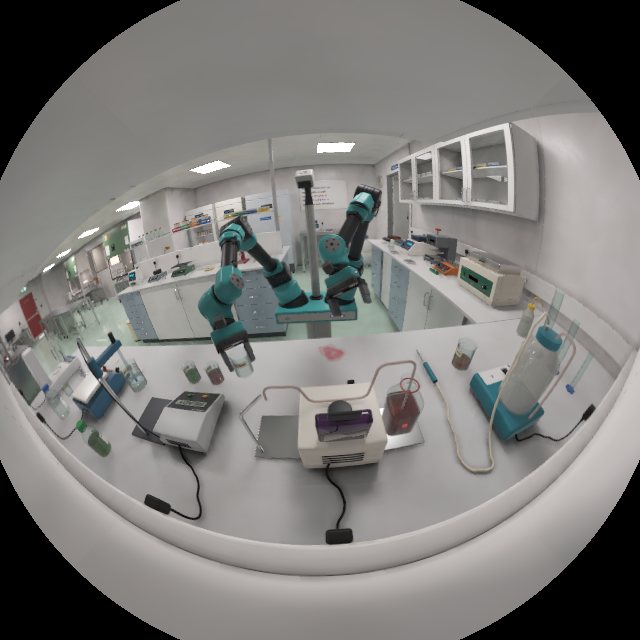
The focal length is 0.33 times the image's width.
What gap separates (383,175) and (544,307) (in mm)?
4059

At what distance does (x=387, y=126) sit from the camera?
15.2 centimetres

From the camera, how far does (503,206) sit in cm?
82.8

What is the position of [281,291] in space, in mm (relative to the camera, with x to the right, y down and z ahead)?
(-225, -166, 1206)

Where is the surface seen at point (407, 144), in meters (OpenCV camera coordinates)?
(1.345, -2.698, 2.241)

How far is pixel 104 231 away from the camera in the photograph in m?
4.012

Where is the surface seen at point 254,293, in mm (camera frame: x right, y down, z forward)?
(-679, -275, 2099)

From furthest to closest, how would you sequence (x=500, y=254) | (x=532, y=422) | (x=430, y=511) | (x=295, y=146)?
(x=295, y=146)
(x=500, y=254)
(x=532, y=422)
(x=430, y=511)

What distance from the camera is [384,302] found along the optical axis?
276.5 cm

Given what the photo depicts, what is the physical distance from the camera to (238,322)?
1.775ft

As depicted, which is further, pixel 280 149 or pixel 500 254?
pixel 280 149

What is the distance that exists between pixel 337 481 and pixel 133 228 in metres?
6.783

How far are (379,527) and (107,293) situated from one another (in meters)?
9.830

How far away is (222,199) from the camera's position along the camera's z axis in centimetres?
421.8

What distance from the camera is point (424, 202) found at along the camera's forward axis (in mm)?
1838

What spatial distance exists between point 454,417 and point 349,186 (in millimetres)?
5083

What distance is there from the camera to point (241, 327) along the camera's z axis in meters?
0.540

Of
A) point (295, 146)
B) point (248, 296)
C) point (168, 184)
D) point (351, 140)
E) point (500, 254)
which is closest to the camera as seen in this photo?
point (500, 254)

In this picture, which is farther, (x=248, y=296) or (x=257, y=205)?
(x=257, y=205)

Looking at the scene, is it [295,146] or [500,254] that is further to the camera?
[295,146]

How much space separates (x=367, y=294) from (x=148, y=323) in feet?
9.870

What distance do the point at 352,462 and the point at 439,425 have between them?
0.856 feet

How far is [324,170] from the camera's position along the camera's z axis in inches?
158.15
